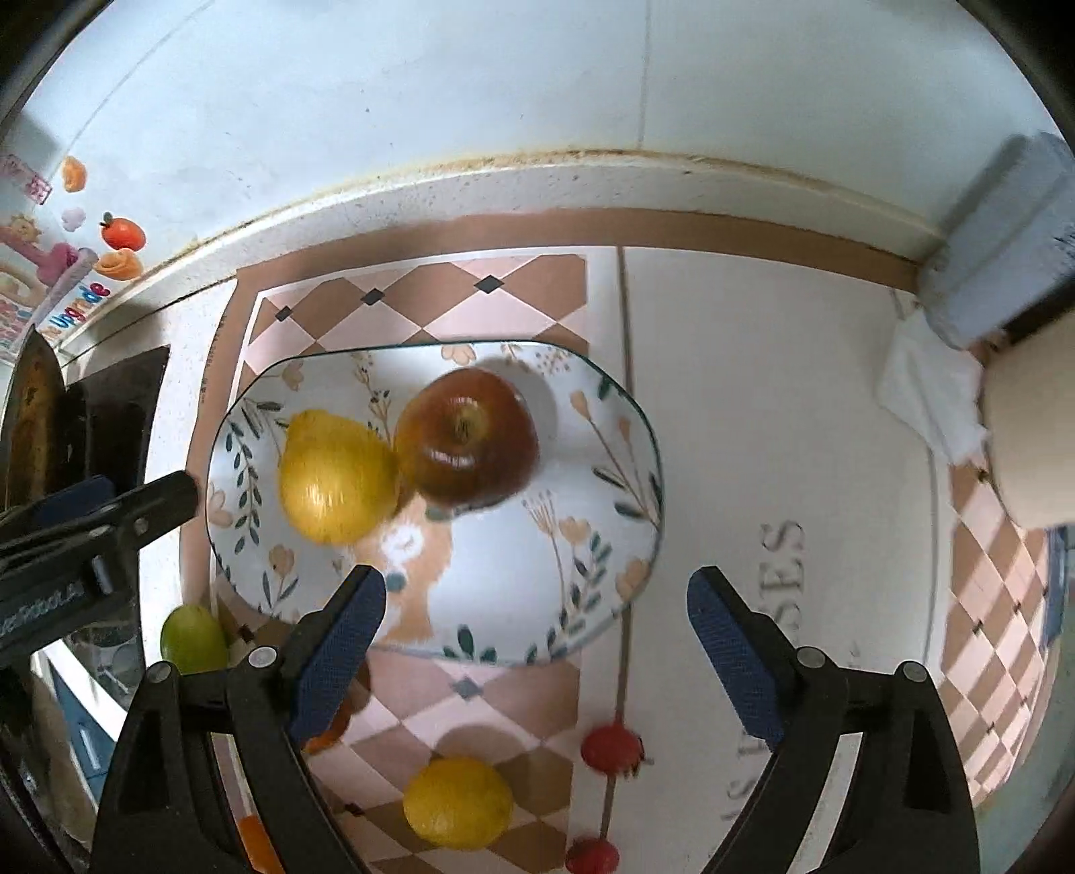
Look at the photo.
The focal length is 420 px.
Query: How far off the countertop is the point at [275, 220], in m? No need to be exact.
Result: 0.04 m
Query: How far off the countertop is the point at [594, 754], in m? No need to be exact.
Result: 0.02 m
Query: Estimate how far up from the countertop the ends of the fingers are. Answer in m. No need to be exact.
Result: 0.08 m
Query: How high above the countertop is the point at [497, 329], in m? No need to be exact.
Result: 0.00 m
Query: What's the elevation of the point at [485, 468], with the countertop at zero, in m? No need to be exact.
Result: 0.06 m
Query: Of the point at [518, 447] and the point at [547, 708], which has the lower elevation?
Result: The point at [547, 708]
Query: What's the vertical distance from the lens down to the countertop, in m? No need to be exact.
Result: 0.22 m
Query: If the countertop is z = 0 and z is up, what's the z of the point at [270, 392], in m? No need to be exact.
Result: 0.02 m
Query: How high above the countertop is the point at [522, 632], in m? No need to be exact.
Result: 0.02 m
